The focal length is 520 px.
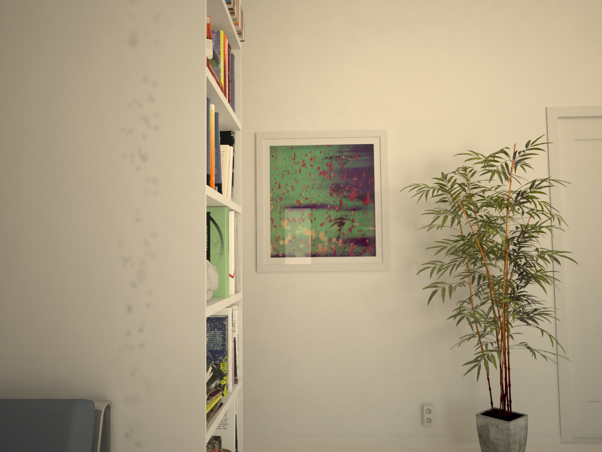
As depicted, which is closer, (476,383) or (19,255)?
(19,255)

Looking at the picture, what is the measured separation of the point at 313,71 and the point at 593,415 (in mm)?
2706

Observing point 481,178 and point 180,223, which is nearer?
point 180,223

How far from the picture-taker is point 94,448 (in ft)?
4.44

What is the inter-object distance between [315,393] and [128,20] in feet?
7.83

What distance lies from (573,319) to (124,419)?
2750 millimetres

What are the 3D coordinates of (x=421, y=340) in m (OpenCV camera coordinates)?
(0.73, 0.72, 3.17)

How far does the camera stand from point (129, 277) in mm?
1503

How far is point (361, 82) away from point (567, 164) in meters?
1.37

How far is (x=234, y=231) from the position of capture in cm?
202

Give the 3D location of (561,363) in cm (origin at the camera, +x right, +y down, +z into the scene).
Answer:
(156, 85, 313)

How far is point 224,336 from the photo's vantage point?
1.90 meters

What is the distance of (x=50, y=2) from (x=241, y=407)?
5.32 ft

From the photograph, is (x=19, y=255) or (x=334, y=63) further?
(x=334, y=63)

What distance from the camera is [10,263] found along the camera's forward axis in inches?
59.8

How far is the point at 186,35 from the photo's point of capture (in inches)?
60.8

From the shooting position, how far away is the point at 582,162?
128 inches

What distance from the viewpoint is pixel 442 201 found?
9.41 ft

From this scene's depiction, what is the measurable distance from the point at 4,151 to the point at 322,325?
2116mm

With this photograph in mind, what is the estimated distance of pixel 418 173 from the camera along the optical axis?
324 cm

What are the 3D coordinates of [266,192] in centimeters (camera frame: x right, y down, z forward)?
(-21, -18, 326)
